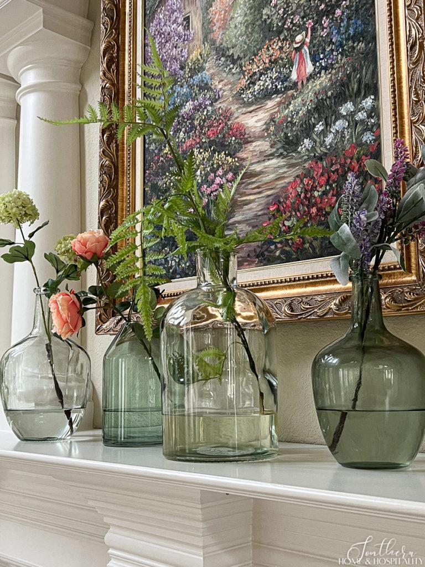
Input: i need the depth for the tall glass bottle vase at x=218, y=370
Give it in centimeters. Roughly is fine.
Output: That's 122cm.
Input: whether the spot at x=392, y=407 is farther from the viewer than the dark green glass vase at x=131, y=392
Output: no
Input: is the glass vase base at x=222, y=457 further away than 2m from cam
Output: no
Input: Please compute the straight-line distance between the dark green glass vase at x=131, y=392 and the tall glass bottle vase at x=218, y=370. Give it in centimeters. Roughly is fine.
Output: That's roughly 23cm.
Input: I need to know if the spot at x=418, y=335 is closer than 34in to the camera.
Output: no
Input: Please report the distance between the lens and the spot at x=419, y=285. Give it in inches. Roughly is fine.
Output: About 49in.
